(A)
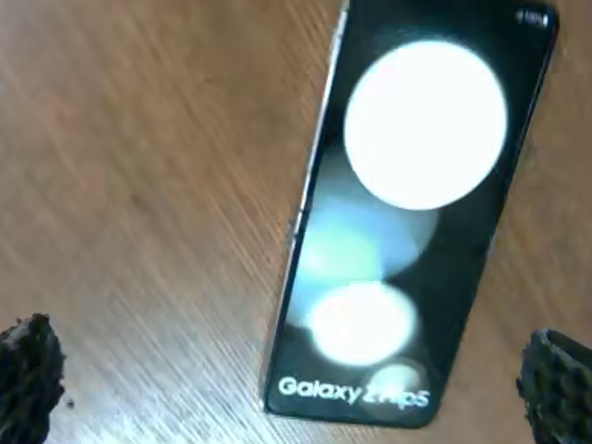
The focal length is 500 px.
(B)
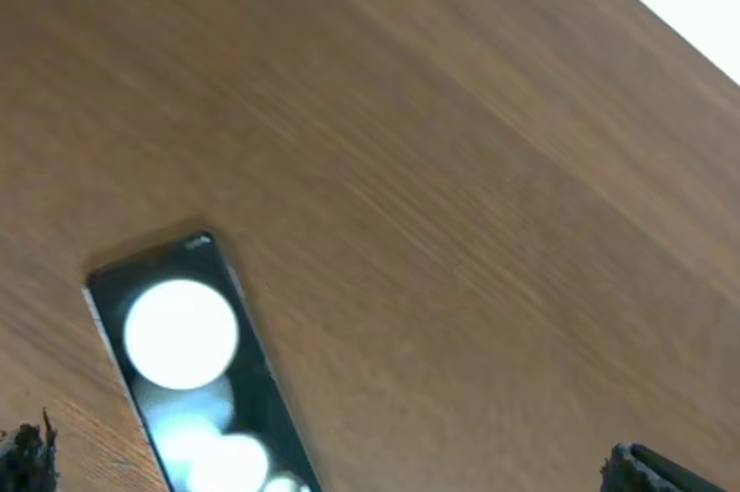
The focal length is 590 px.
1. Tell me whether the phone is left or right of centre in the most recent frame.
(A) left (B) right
(A) left
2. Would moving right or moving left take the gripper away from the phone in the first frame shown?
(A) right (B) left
(B) left
